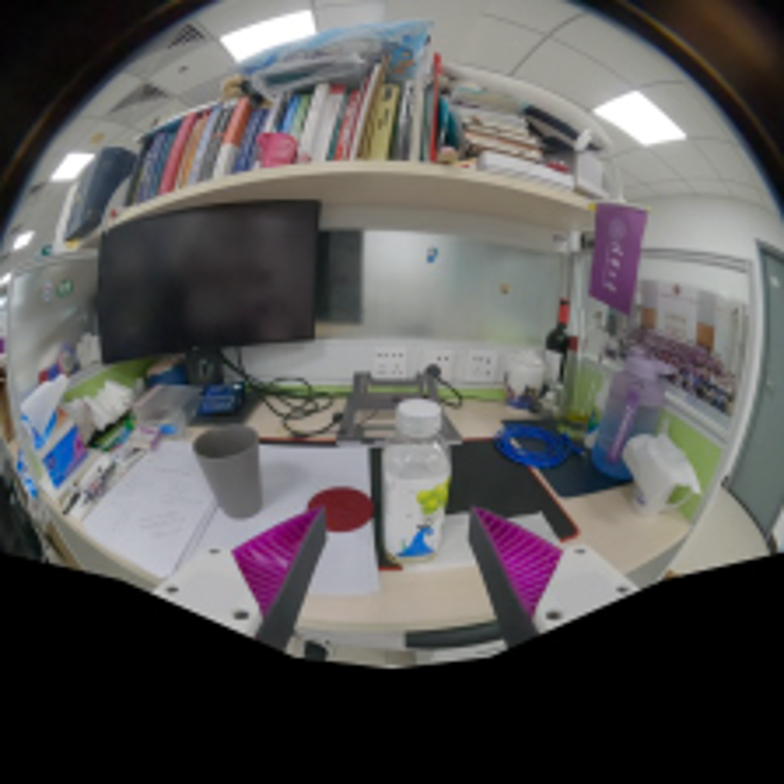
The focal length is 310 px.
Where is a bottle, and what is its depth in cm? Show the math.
Location: (418, 467)
Opposite edges: (386, 481), (449, 481)
Size in the image = 449 − 386 = 63 px
True size ≈ 5.6 cm
Distance = focal length × true size / size in the image = 310 × 5.6 / 63 = 27.6 cm
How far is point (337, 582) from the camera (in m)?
0.265
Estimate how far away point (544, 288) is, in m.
0.717
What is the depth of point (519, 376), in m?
0.669
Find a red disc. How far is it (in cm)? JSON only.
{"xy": [344, 509], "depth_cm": 37.1}
